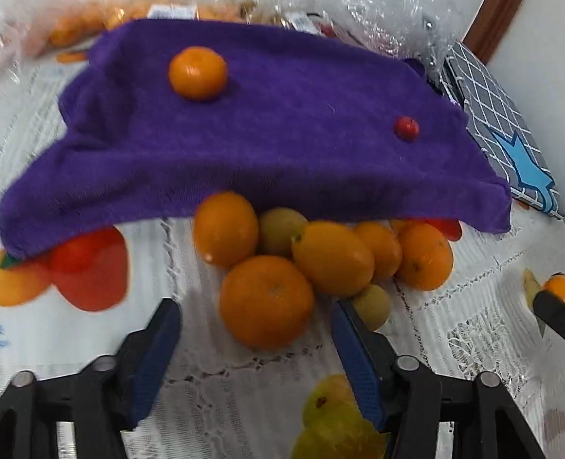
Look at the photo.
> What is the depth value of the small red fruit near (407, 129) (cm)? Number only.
24.7
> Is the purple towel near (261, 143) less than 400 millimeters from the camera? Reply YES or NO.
YES
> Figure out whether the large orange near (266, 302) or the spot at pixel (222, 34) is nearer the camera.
large orange near (266, 302)
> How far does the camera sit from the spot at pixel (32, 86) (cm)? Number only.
17.5
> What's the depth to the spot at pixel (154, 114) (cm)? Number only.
18.5
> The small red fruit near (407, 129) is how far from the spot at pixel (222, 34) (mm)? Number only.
199
